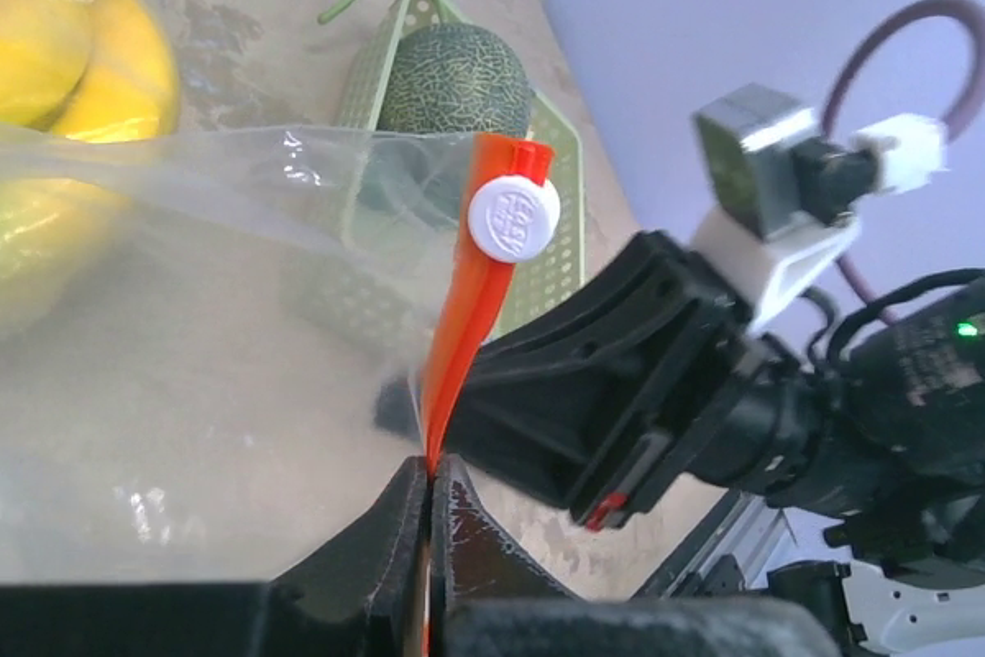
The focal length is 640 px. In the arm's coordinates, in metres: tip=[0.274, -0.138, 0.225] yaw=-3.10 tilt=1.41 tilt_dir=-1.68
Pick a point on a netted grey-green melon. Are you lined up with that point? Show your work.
Netted grey-green melon: at (457, 79)
Spot straight below the gripper: (124, 587)
Gap right in the picture ≈ 0.096 m
Gap up in the picture ≈ 0.326 m
Picture right, in the arm's axes = (cos(yaw), sin(yaw)) = (cos(-3.10), sin(-3.10)) = (-0.999, -0.042)
Picture up, in the arm's axes = (-sin(yaw), cos(yaw)) = (0.042, -0.999)
Move = gap right × picture right + gap up × picture up = 0.096 × (-0.999, -0.042) + 0.326 × (0.042, -0.999) = (-0.082, -0.330) m
Goal = tip + move = (0.274, -0.138) + (-0.082, -0.330) = (0.192, -0.468) m
Length of the move = √((-0.082)² + (-0.330)²) = 0.340 m
Lined up (within 0.02 m)? 0.340 ≥ 0.02, so no
